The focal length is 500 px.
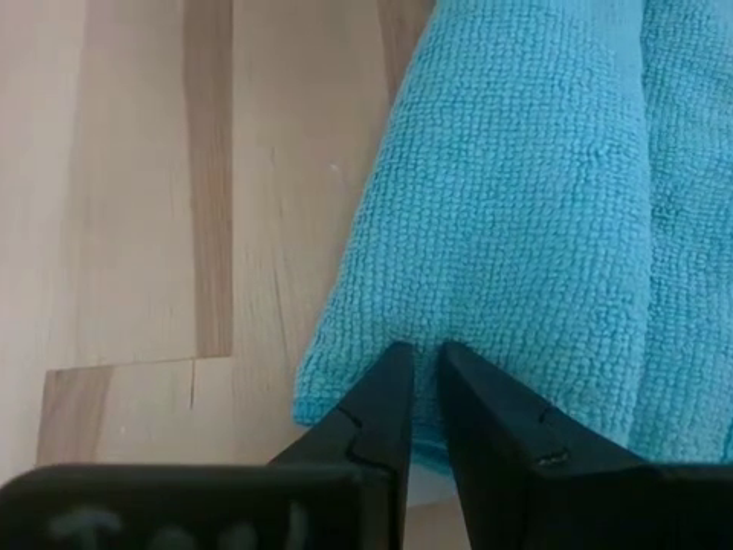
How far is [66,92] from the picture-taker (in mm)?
128

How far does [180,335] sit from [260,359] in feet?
0.060

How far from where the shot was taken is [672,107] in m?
0.129

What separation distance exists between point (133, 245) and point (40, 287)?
0.022m

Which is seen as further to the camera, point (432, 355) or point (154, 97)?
point (154, 97)

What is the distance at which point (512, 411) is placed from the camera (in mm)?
72

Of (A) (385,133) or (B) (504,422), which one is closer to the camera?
(B) (504,422)

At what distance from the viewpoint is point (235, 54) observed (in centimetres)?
13.0

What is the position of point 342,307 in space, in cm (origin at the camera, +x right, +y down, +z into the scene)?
(-0.5, 0.7, 10.9)

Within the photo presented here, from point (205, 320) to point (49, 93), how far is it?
75mm

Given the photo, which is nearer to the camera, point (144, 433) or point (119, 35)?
point (144, 433)

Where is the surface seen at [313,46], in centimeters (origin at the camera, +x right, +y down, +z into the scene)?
(-1.4, -6.1, 13.2)

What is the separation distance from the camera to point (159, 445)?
10.3 centimetres

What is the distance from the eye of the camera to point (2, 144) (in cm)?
12.4

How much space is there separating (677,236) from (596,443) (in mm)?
80

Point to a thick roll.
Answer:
[513, 199]

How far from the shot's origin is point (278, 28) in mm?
134

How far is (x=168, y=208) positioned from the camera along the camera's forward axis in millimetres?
118
